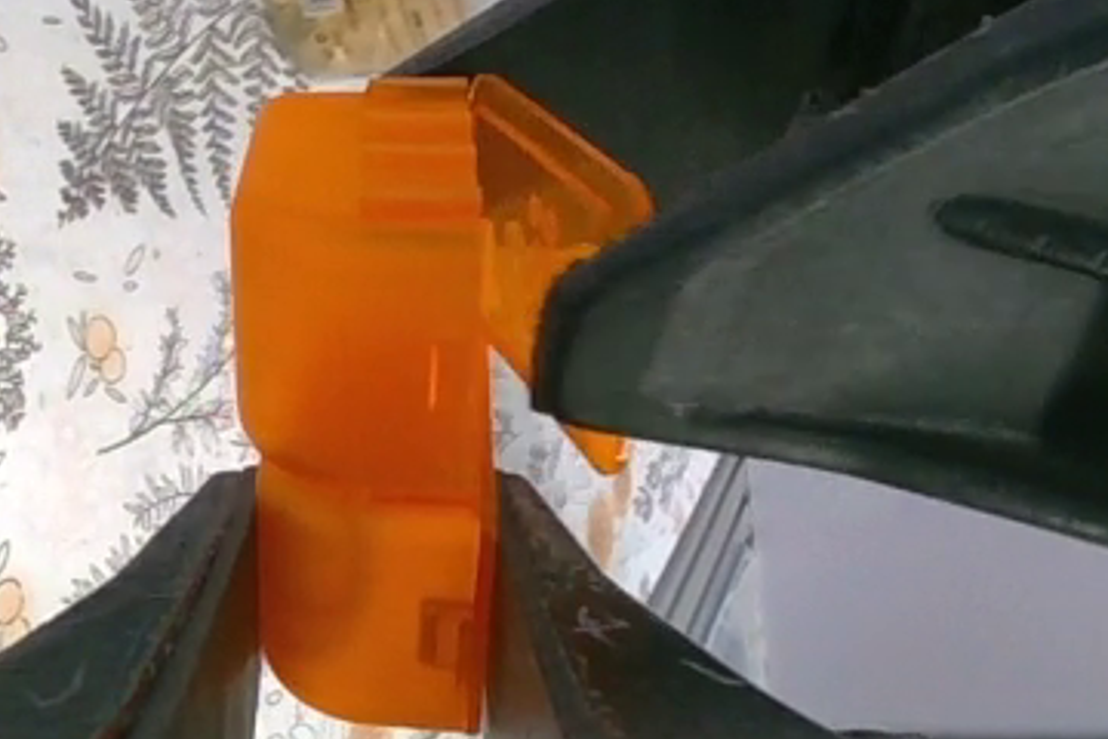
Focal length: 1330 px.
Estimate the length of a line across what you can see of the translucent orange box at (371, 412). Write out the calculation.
Actual size: about 6.2 cm
Endpoints: (282, 681), (482, 79)
Size in pixels = sqrt((482 - 282)^2 + (681 - 79)^2) = 634 px
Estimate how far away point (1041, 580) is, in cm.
80.9
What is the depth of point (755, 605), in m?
0.877
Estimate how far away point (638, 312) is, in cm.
10.2
